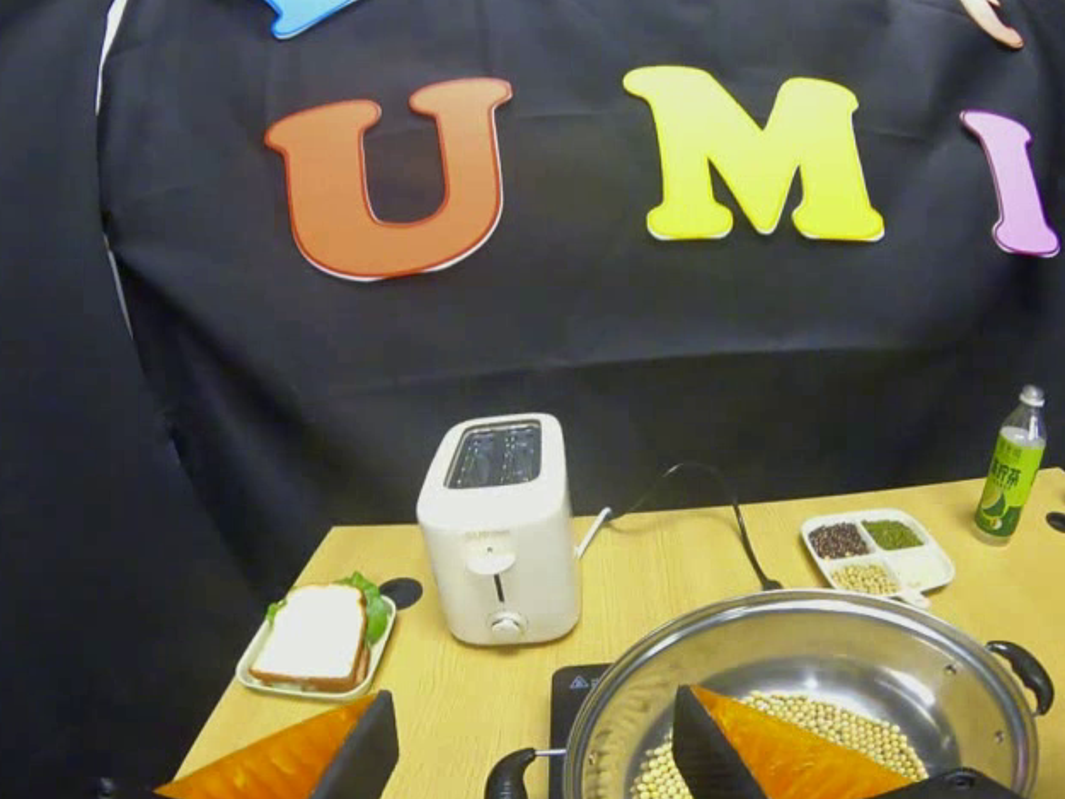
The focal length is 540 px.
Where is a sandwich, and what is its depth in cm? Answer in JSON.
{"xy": [316, 638], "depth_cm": 42.0}
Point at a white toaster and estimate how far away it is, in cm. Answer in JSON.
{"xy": [500, 530], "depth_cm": 39.4}
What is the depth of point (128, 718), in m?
0.487
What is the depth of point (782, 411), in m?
0.668
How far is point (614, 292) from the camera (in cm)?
60.1
